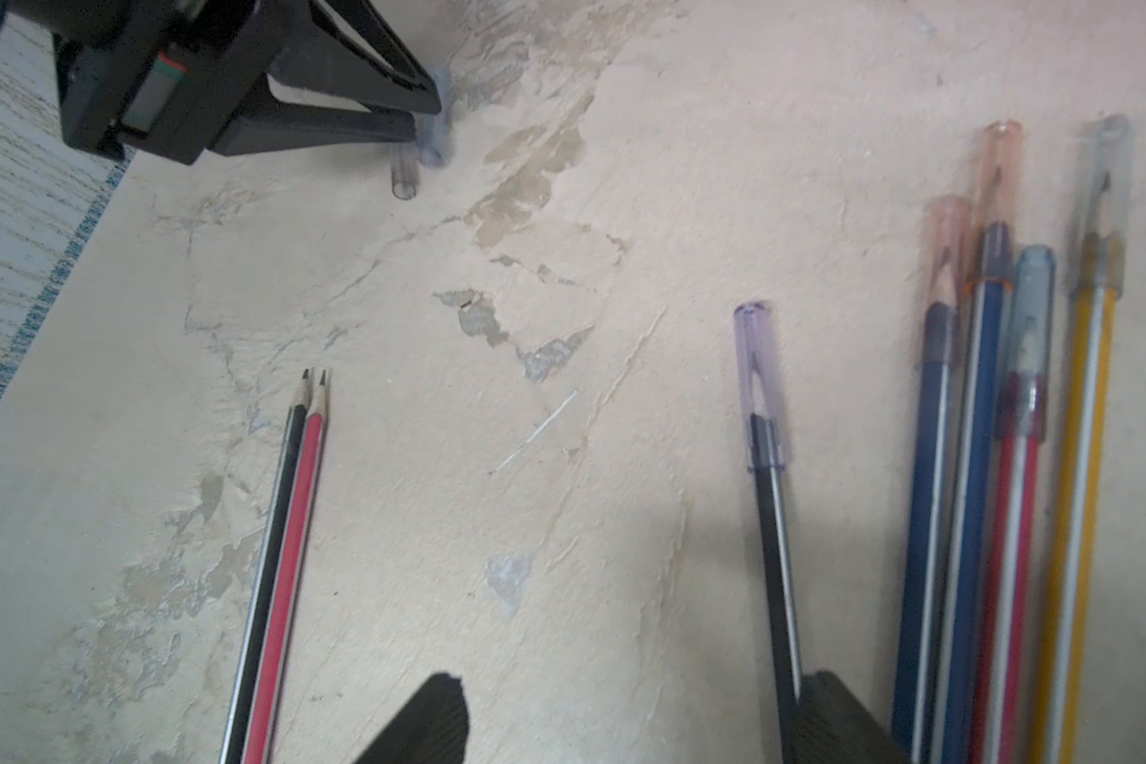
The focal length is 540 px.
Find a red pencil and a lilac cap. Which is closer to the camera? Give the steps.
Red pencil: pixel (274, 648), depth ~ 19.1 cm
Lilac cap: pixel (753, 316), depth ~ 16.1 cm
Depths: 16.1 < 19.1
Closer: lilac cap
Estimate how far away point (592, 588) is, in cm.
16.2
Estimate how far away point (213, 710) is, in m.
0.199
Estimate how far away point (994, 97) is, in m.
0.162
